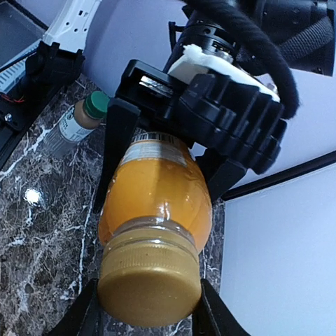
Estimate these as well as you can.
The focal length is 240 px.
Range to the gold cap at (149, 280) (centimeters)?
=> 7.3 centimeters.
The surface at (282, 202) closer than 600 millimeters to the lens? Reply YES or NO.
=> NO.
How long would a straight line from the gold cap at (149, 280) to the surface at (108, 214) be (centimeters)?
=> 4.2 centimeters.
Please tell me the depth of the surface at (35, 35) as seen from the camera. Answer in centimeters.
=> 46.8 centimeters.
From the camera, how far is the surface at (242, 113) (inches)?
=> 2.6 inches.
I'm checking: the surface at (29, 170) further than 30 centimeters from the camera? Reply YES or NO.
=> YES.
